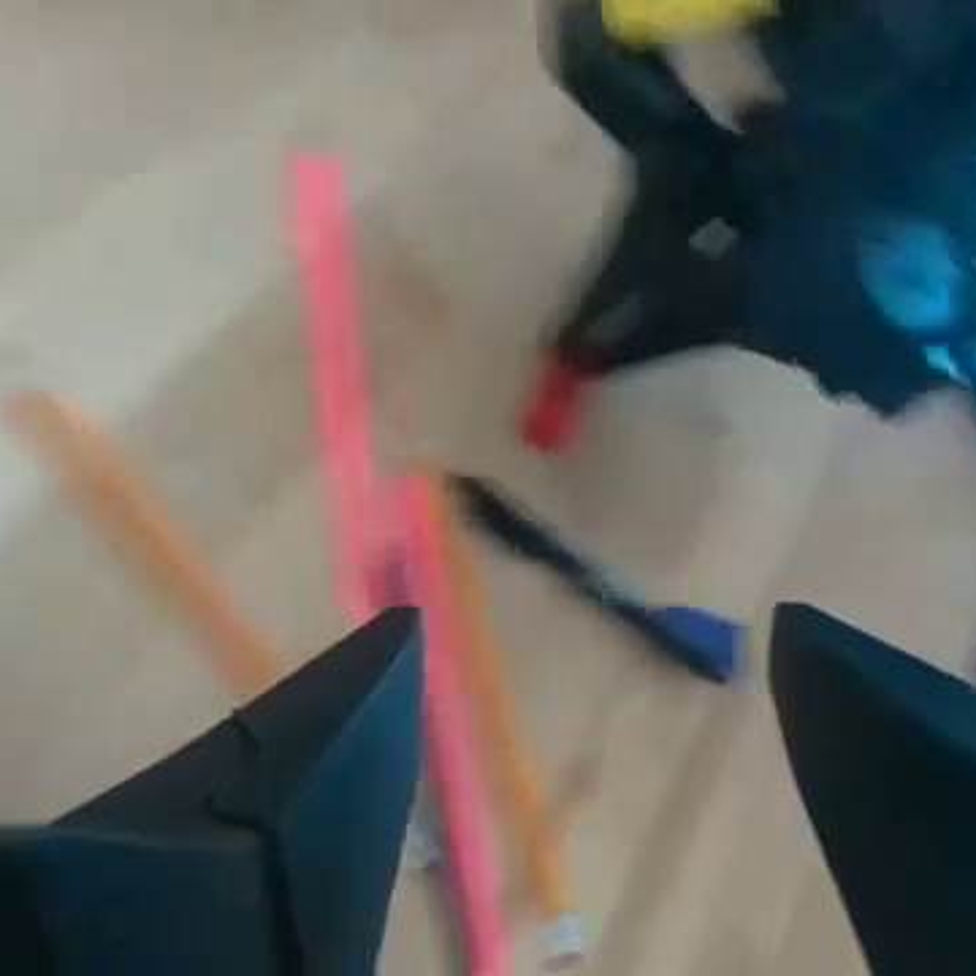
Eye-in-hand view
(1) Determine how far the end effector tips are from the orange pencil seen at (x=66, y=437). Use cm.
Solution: 17.5cm
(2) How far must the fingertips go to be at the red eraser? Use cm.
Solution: 23.3cm
